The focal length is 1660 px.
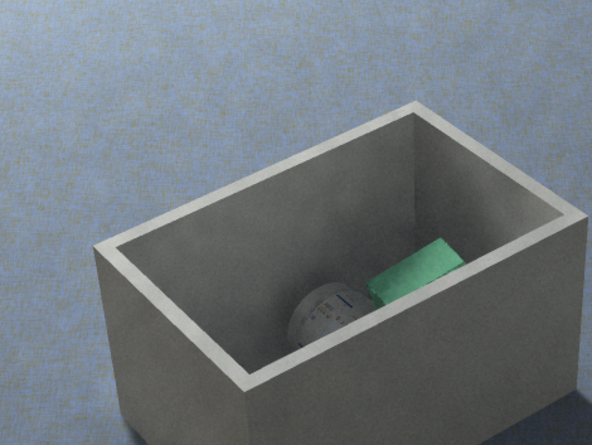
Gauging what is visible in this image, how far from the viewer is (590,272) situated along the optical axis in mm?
1423

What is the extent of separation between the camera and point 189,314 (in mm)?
1287

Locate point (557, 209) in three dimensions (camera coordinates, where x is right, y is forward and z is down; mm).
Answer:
(190, 1215, -9)

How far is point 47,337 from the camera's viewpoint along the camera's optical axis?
1.394 metres

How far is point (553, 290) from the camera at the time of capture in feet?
4.022

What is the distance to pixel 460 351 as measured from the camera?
1194 millimetres

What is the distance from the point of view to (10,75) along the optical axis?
5.693 ft

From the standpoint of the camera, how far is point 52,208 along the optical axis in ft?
5.057

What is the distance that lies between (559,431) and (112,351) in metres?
0.348

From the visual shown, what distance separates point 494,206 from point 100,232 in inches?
15.77

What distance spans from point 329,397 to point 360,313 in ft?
0.520

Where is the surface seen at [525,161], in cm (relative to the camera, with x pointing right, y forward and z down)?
(21.4, 155.8, -5.6)

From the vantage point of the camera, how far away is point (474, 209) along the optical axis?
1309 millimetres

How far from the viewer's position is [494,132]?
1.599 metres

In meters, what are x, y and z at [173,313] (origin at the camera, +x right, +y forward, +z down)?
(-0.085, 1.145, 0.063)

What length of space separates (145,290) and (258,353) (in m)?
0.213
